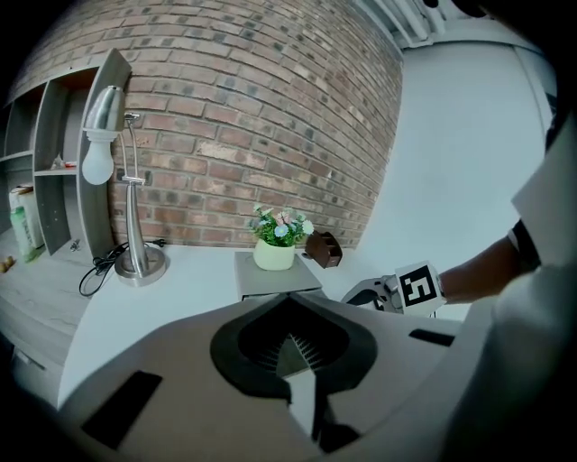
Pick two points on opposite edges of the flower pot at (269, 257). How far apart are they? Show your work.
Physical size: about 12.3 cm
Edge pixels: (253, 252), (293, 260)
Size in pixels = sqrt((293 - 253)^2 + (260 - 252)^2) = 41 px
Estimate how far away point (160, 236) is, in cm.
38.5
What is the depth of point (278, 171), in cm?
49.5
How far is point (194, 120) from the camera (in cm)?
30.0
